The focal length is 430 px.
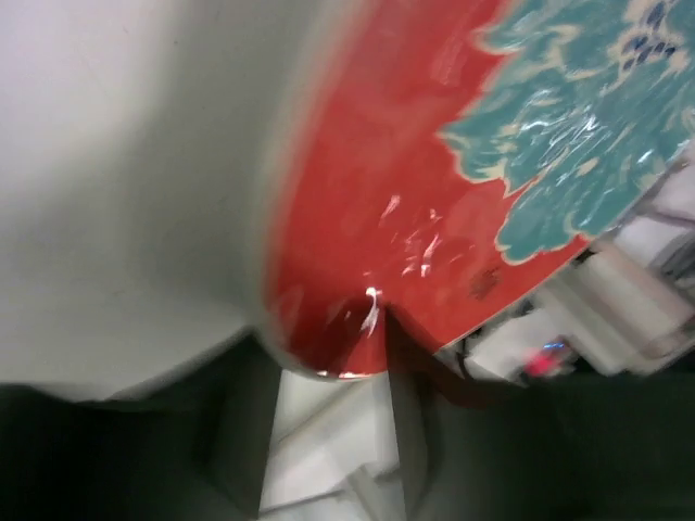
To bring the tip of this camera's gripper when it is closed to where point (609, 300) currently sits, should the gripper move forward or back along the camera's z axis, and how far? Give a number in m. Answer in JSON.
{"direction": "forward", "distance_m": 0.106}

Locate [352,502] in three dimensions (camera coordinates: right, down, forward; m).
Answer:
(0.001, 0.280, 0.490)

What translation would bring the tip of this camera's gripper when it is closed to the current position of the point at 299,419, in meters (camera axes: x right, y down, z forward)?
(-0.024, 0.075, 0.101)

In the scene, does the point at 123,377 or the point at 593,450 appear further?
the point at 123,377

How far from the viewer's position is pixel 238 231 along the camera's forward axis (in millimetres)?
105

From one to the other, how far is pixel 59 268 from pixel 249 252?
0.139 feet

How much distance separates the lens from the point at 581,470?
3.0cm

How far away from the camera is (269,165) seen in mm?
93

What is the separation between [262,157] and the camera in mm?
92

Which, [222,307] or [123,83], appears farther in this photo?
[222,307]

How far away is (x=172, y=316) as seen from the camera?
0.12 meters

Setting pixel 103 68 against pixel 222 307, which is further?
pixel 222 307

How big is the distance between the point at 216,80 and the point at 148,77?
1.1 centimetres

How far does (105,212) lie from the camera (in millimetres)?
81

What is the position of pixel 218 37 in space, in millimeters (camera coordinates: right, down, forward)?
(-22, -37, 70)

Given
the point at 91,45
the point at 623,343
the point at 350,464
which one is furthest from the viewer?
the point at 350,464

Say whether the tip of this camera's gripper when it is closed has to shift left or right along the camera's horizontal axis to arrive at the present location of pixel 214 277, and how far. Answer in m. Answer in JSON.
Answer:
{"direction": "left", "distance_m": 0.030}

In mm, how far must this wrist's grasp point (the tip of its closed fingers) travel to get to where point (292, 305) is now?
33

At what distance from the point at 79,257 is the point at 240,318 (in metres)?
0.06

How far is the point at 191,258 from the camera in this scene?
0.10 meters

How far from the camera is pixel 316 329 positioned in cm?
13.3

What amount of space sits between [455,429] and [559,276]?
25.4cm

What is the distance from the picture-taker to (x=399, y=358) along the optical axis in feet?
0.31

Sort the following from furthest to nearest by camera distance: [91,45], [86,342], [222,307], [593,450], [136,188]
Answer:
[222,307] > [86,342] > [136,188] > [91,45] > [593,450]

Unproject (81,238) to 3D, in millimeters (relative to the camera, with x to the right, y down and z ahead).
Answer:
(-52, -4, 82)

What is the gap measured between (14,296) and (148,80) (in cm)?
5.1

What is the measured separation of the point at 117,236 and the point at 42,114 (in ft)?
0.10
